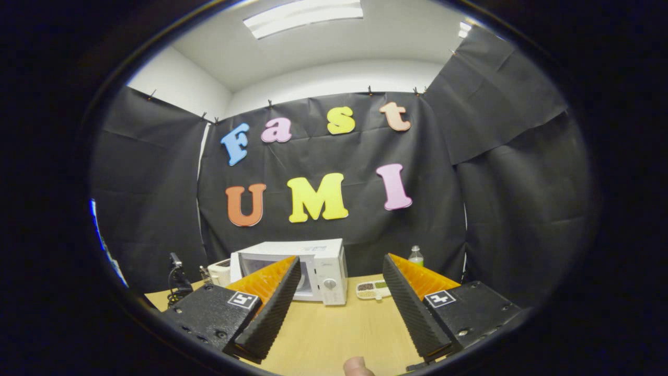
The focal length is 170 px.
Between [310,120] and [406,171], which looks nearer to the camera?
[406,171]

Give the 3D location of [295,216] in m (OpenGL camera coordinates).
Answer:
(-0.242, -0.202, -1.006)

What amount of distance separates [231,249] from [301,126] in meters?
1.127

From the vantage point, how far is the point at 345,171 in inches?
41.12

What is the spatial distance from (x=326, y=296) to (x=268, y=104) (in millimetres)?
1543

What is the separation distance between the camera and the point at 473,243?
68.0cm

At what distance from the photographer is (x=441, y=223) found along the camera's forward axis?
0.838 meters

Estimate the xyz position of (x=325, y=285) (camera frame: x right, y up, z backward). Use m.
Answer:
(-0.028, -0.374, -0.477)

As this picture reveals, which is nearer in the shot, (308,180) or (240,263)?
(240,263)

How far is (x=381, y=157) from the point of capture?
1024 millimetres

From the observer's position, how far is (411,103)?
1.044 metres

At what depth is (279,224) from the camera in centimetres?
100.7

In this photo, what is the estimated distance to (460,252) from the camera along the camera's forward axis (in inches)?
30.00

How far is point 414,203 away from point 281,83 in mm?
1846

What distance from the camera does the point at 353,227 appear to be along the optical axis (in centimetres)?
95.1

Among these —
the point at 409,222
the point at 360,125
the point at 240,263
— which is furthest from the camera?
the point at 360,125

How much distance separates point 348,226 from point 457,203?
27.54 inches

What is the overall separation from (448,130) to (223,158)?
5.381ft

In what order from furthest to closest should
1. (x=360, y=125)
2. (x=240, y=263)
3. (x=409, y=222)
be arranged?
(x=360, y=125), (x=409, y=222), (x=240, y=263)

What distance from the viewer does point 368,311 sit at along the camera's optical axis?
0.417 metres

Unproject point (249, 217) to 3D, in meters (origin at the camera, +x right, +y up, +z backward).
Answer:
(-0.574, -0.225, -1.011)

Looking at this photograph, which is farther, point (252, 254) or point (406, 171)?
point (406, 171)

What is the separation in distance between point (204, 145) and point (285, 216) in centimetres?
103.4
